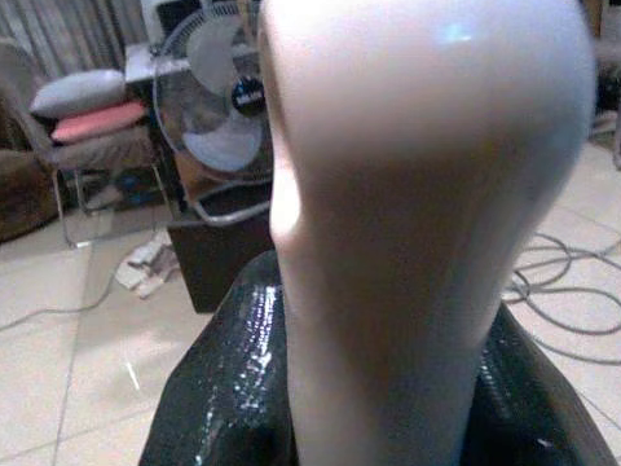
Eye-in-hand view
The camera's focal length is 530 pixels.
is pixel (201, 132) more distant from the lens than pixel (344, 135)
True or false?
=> True
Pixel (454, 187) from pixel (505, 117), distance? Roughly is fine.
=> 0.01 metres
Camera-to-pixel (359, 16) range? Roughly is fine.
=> 0.06 metres
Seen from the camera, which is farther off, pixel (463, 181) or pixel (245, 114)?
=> Pixel (245, 114)
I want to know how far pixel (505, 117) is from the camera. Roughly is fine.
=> 0.06 metres
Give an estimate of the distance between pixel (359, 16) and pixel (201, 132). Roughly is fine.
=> 1.32 metres
